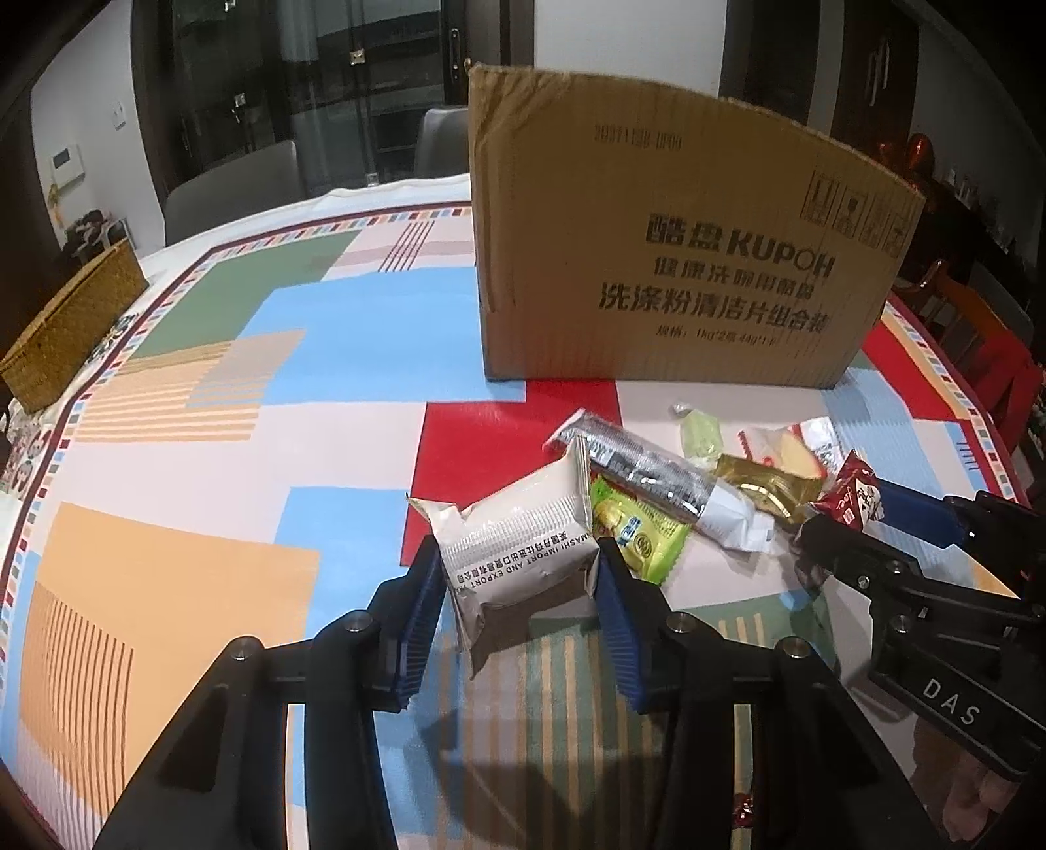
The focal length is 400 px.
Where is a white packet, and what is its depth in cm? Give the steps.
Pixel: (524, 538)
Opposite edges: (446, 578), (590, 522)
Apparent span = √((590 - 446)² + (578 - 522)²) = 155 px
True span ≈ 4.0 cm
Depth = focal length · true span / apparent span = 400 · 4.0 / 155 = 10.3 cm
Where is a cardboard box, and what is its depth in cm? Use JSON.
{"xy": [659, 231], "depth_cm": 13.6}
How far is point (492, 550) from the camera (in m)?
0.099
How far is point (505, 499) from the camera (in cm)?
10.8
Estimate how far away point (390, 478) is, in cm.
17.0
